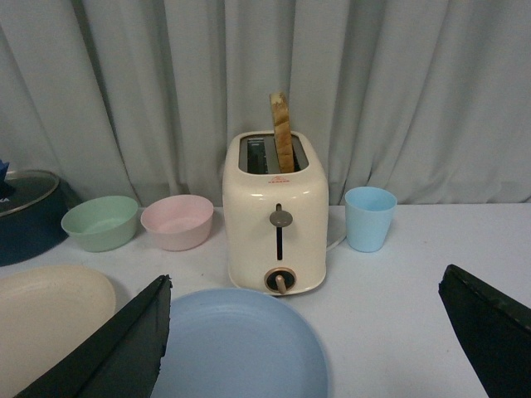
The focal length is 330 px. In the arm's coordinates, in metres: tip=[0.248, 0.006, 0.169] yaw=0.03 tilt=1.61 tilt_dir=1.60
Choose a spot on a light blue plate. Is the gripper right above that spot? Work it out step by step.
Light blue plate: at (241, 349)
Going straight down, the gripper lands: below the image
Gap right in the image ~ -0.043 m
Gap up in the image ~ 0.168 m
Image right, in the arm's axes = (cos(yaw), sin(yaw)) = (cos(0.03), sin(0.03)) = (1.000, 0.030)
Image up, in the arm's axes = (-sin(yaw), cos(yaw)) = (-0.030, 1.000)
Move = gap right * image right + gap up * image up = -0.043 * (1.000, 0.030) + 0.168 * (-0.030, 1.000) = (-0.048, 0.167) m
Goal = tip + move = (0.248, 0.006) + (-0.048, 0.167) = (0.200, 0.173) m
Length of the move = sqrt((-0.048)**2 + 0.167**2) = 0.174 m
Lined up (within 0.02 m)? 0.174 >= 0.02, so no
